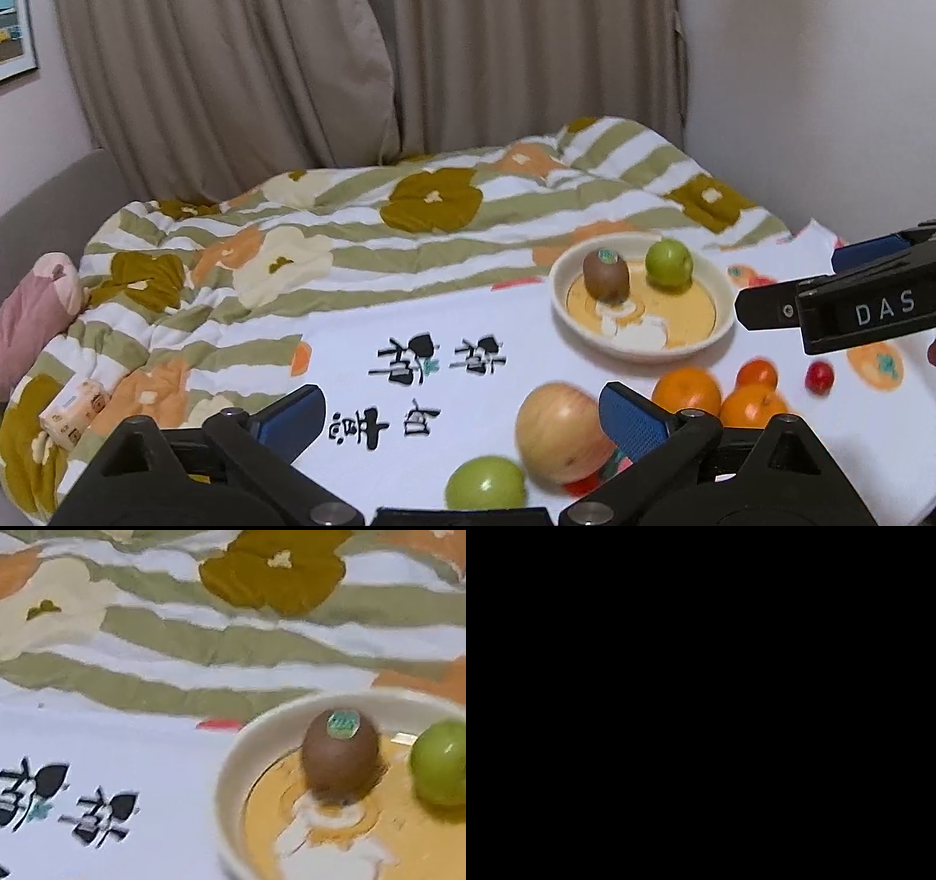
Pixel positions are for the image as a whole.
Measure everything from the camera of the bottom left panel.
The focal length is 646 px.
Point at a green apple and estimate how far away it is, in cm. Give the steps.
Position in the image: (453, 763)
Opposite edges: (451, 719), (451, 807)
Size in the image = 807 − 719 = 88 px
Real size ≈ 5.3 cm
Depth = focal length × real size ÷ size in the image = 646 × 5.3 ÷ 88 = 38.9 cm
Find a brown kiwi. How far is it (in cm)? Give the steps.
Position in the image: (341, 746)
Opposite edges: (299, 761), (380, 753)
Size in the image = √((380 − 299)² + (761 − 753)²) = 81 px
Real size ≈ 5.1 cm
Depth = focal length × real size ÷ size in the image = 646 × 5.1 ÷ 81 = 40.7 cm
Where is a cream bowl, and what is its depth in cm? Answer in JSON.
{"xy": [231, 830], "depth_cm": 37.4}
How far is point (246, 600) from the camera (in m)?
0.989
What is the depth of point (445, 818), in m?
0.389
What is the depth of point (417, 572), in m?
0.913
